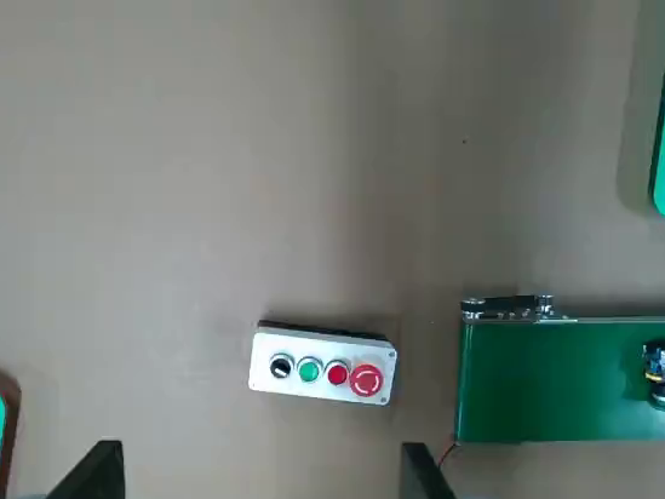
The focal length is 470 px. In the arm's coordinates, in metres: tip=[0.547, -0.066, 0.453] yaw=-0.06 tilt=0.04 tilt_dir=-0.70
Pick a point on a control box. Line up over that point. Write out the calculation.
Control box: pixel (327, 363)
Spot straight below the gripper: (278, 283)
Error right in the picture ≈ 0.057 m
Error up in the picture ≈ -0.088 m
Picture right, in the arm's axes = (cos(yaw), sin(yaw)) = (cos(-0.06), sin(-0.06)) = (0.998, -0.060)
Picture up, in the arm's axes = (-sin(yaw), cos(yaw)) = (0.060, 0.998)
Move = error right · picture right + error up · picture up = 0.057 · (0.998, -0.060) + (-0.088) · (0.060, 0.998) = (0.052, -0.091) m
Target = tip + move = (0.547, -0.066) + (0.052, -0.091) = (0.599, -0.157) m
Distance to move = √(0.052² + (-0.091)²) = 0.105 m
Already lined up (within 0.02 m)? 0.105 ≥ 0.02, so no
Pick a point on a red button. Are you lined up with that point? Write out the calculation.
Red button: pixel (365, 378)
Spot straight below the gripper: (278, 283)
Error right in the picture ≈ 0.099 m
Error up in the picture ≈ -0.099 m
Picture right, in the arm's axes = (cos(yaw), sin(yaw)) = (cos(-0.06), sin(-0.06)) = (0.998, -0.060)
Picture up, in the arm's axes = (-sin(yaw), cos(yaw)) = (0.060, 0.998)
Move = error right · picture right + error up · picture up = 0.099 · (0.998, -0.060) + (-0.099) · (0.060, 0.998) = (0.093, -0.105) m
Target = tip + move = (0.547, -0.066) + (0.093, -0.105) = (0.640, -0.171) m
Distance to move = √(0.093² + (-0.105)²) = 0.140 m
Lined up (within 0.02 m)? 0.140 ≥ 0.02, so no
